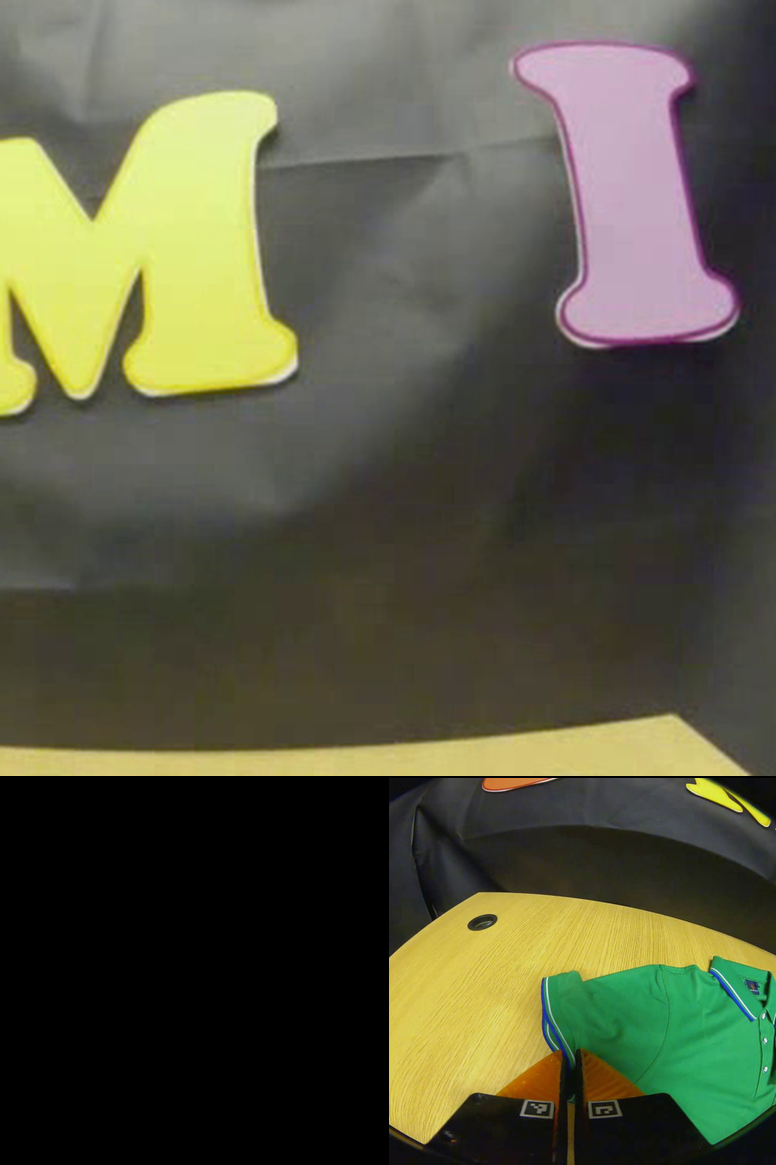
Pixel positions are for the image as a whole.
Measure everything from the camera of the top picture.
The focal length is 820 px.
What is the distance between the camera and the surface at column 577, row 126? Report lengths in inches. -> That's 23.8 in.
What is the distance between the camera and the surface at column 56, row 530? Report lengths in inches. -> That's 24.2 in.
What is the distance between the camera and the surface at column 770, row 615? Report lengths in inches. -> That's 23.2 in.
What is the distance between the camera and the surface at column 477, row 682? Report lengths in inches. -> That's 24.7 in.
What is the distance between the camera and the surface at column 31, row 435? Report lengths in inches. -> That's 25.1 in.
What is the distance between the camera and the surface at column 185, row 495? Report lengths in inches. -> That's 24.3 in.
